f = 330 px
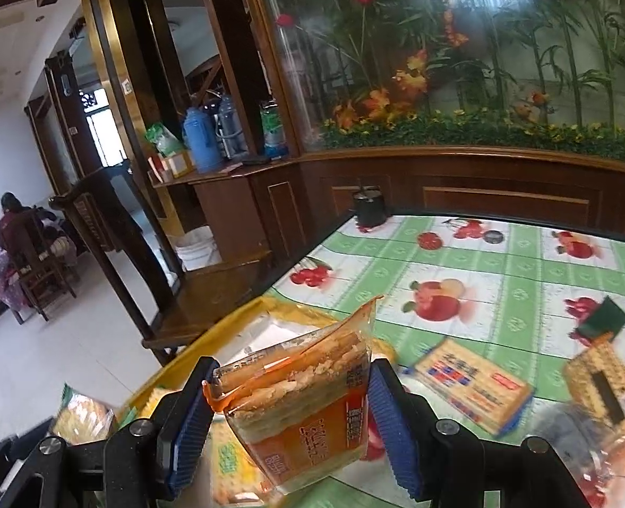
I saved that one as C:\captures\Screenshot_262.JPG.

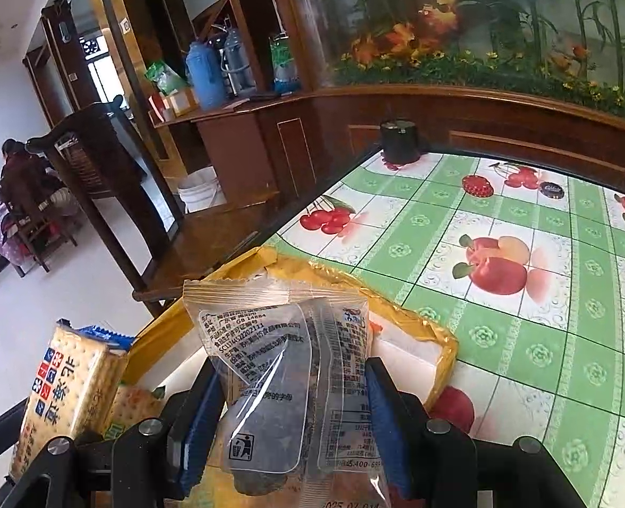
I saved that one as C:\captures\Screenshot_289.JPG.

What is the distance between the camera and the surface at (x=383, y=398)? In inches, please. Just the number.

3.5

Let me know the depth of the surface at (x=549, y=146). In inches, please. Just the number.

33.0

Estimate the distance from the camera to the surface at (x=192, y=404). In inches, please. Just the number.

3.1

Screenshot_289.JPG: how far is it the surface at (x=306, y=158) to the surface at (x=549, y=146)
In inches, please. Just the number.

39.4

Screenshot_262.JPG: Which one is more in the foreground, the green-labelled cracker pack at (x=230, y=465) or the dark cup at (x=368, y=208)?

green-labelled cracker pack

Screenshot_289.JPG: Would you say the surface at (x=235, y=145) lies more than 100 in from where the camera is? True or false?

false

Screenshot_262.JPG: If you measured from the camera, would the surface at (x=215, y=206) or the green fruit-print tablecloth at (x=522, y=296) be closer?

green fruit-print tablecloth at (x=522, y=296)

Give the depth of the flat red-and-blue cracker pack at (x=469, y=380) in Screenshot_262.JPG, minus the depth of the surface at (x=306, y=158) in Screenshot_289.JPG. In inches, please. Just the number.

-45.7

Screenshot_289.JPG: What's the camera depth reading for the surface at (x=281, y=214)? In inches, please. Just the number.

16.1

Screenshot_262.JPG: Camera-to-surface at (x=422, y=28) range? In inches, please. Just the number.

37.2

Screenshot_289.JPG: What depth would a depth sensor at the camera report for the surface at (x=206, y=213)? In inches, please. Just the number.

43.5

